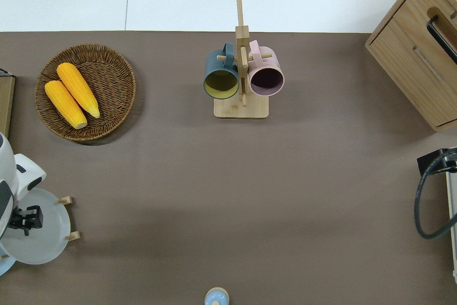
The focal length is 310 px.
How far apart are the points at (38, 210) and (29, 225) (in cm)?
4.8
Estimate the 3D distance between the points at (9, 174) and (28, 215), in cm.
19.3
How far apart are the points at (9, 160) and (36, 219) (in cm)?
22.5
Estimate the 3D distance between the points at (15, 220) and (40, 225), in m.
0.053
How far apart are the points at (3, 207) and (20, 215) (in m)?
0.211
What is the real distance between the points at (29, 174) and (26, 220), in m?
0.153
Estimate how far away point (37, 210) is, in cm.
61.9
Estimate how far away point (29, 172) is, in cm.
55.7
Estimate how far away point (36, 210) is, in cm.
61.5
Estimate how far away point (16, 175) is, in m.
0.515
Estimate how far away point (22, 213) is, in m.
0.602
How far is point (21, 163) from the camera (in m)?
0.559
